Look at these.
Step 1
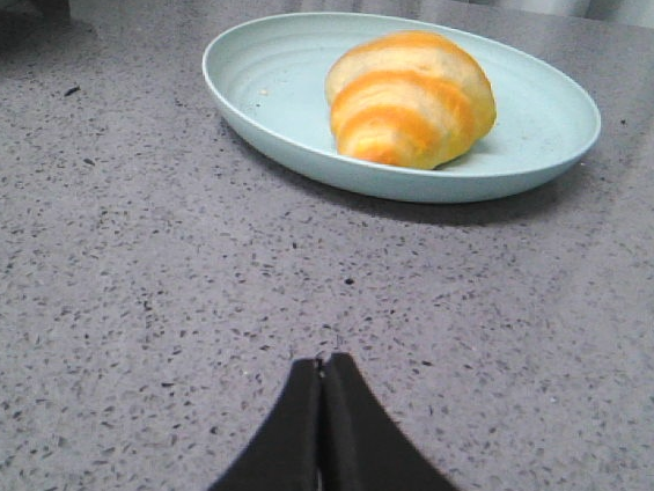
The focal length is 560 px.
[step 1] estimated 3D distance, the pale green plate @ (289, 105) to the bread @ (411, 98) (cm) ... 8.8
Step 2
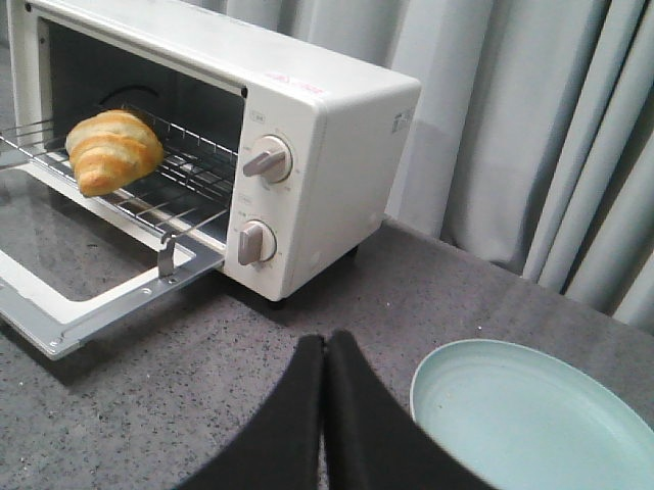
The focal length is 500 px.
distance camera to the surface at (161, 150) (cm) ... 48.9
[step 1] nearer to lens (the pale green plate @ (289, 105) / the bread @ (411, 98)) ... bread
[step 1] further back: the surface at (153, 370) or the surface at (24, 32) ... surface at (24, 32)
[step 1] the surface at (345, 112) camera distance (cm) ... 25.6
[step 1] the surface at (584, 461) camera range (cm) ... 15.9
